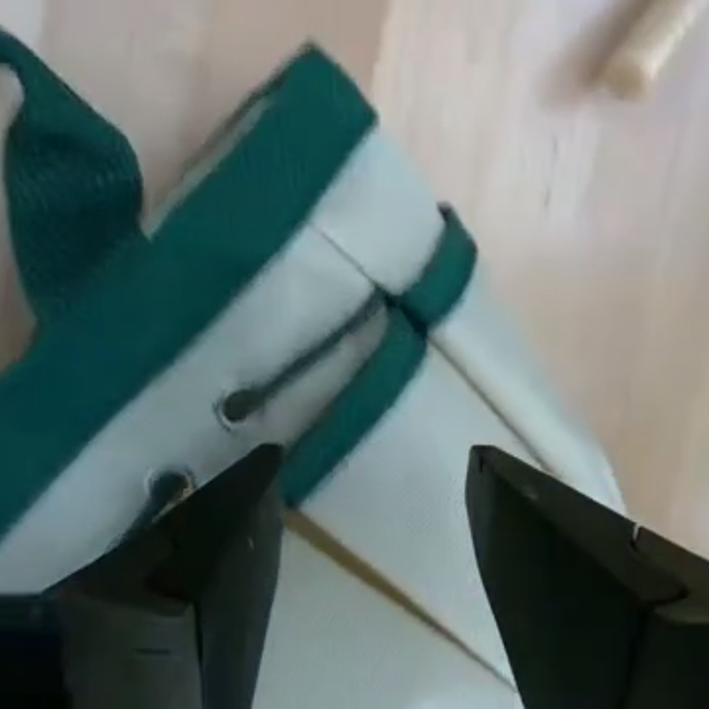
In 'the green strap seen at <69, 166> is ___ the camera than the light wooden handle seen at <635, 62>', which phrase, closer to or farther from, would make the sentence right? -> closer to
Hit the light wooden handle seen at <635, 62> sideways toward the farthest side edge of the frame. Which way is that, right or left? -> left
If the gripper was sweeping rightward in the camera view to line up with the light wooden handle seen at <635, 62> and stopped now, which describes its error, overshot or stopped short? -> stopped short
